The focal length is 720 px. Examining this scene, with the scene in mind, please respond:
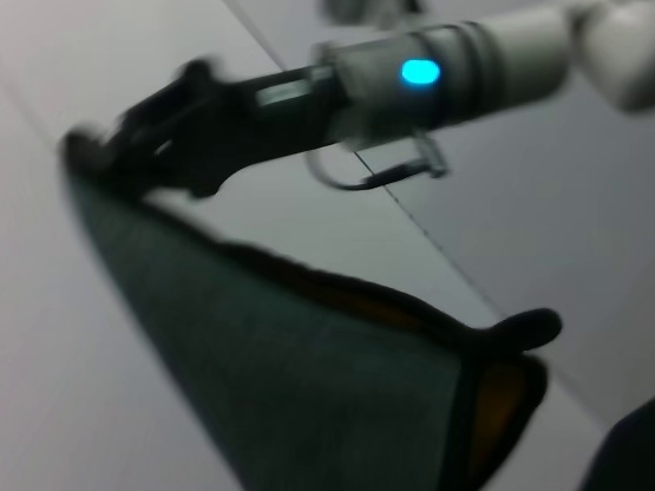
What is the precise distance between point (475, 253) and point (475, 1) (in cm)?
27.9

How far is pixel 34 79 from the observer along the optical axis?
2.194 feet

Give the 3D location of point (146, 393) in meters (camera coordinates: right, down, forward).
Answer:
(-0.136, 0.112, 0.541)

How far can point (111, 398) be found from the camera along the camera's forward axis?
52.6cm

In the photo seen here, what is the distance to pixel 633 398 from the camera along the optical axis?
30.35 inches

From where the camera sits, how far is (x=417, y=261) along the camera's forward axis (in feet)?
2.55

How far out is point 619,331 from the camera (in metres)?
0.77

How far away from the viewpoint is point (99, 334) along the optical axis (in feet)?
1.80

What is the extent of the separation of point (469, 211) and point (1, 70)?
50.3 centimetres

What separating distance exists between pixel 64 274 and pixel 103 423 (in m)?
0.13

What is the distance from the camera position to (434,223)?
0.84 m

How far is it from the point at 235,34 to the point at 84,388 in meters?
0.51

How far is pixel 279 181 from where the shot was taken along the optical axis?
0.75 meters

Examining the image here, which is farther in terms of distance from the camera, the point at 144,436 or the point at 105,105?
the point at 105,105

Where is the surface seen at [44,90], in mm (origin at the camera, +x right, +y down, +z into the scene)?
(-264, -145, 667)

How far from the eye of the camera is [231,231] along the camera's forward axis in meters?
0.68

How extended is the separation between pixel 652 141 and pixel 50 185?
569 millimetres

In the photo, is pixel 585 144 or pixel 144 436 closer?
pixel 144 436

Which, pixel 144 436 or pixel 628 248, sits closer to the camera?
pixel 144 436

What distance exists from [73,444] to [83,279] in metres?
0.14

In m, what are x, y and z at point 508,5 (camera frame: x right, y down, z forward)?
(0.194, -0.260, 0.788)
